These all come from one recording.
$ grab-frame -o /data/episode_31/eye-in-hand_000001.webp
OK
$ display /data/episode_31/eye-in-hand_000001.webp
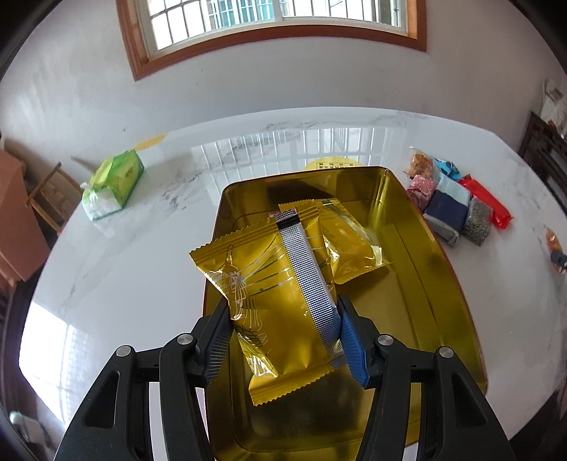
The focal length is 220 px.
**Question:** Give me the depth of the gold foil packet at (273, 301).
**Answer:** ~10.1 cm

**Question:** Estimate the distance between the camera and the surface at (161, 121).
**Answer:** ~90.6 cm

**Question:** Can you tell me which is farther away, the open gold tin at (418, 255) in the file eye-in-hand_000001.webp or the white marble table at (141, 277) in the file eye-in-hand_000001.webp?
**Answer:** The white marble table

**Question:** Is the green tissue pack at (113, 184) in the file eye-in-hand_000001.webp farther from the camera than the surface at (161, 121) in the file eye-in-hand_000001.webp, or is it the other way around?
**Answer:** The surface at (161, 121) in the file eye-in-hand_000001.webp

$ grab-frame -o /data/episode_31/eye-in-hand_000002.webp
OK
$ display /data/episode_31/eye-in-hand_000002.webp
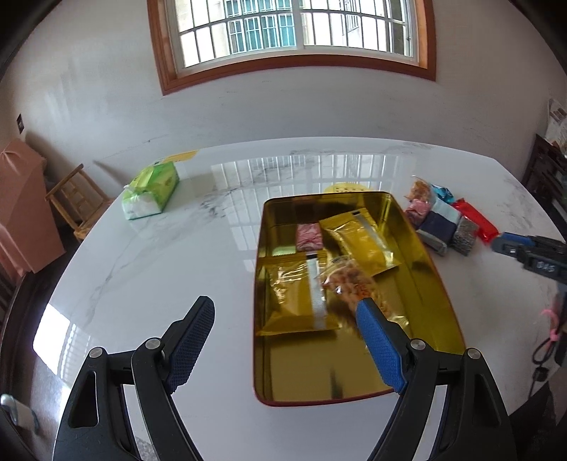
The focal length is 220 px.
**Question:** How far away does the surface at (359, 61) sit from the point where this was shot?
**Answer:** ~76.9 cm

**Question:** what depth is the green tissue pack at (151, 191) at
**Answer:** ~35.6 cm

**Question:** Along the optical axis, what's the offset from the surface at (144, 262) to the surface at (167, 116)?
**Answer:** ~67.0 cm

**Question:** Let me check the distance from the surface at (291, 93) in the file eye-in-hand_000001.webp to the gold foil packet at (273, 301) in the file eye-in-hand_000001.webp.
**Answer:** ~107.8 cm

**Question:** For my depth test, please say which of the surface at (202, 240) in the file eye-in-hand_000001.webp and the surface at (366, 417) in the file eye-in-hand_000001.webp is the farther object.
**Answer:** The surface at (202, 240) in the file eye-in-hand_000001.webp

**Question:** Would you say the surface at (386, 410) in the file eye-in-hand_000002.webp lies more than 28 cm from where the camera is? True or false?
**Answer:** False

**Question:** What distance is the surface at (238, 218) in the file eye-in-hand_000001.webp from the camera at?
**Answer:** ~23.1 cm

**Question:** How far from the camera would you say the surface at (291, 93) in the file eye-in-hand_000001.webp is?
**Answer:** ~88.7 cm

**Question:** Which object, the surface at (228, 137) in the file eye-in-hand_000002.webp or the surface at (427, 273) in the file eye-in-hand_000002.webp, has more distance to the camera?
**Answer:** The surface at (228, 137) in the file eye-in-hand_000002.webp

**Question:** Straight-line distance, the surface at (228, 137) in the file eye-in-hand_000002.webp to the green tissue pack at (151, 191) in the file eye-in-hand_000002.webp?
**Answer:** ~86.4 cm

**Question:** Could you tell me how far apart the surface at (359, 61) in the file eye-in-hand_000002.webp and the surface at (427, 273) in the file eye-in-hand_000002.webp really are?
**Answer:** ~111.7 cm

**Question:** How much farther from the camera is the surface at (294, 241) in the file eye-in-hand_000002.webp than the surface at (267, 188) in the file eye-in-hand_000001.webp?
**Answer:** 7.0 cm

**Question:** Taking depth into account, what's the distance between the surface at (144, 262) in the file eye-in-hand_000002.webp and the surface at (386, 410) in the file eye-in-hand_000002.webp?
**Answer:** ~36.8 cm

